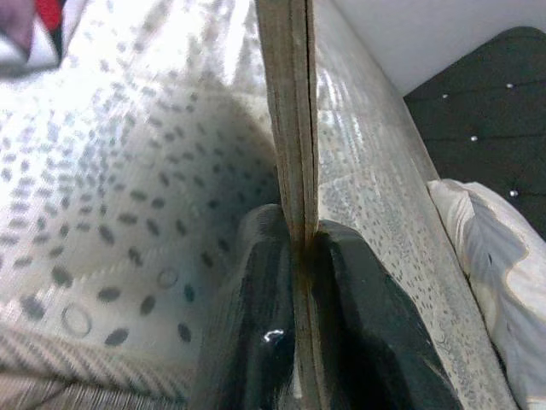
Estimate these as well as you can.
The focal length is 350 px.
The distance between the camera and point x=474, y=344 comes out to 44 cm.
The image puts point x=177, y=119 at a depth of 18 cm.
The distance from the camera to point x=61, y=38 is 14 cm.
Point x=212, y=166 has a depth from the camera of 18 cm.
